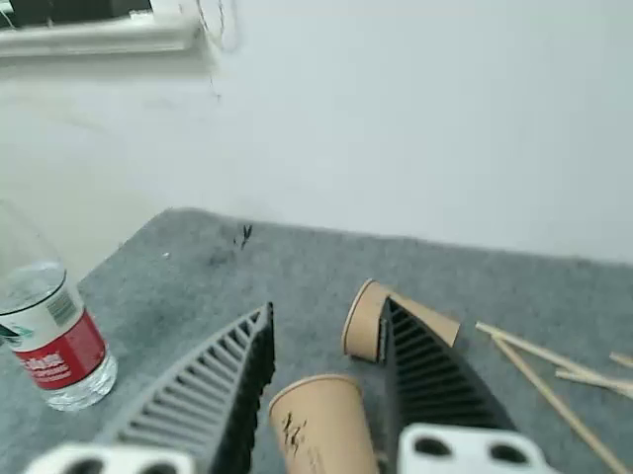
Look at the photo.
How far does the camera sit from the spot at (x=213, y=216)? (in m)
about 0.615 meters
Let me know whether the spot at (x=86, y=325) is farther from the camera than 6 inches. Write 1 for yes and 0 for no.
1
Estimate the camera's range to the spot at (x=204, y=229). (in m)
about 0.594 meters
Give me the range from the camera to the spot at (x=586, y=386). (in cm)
about 39.9 centimeters
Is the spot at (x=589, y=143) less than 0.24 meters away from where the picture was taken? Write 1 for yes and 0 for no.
0
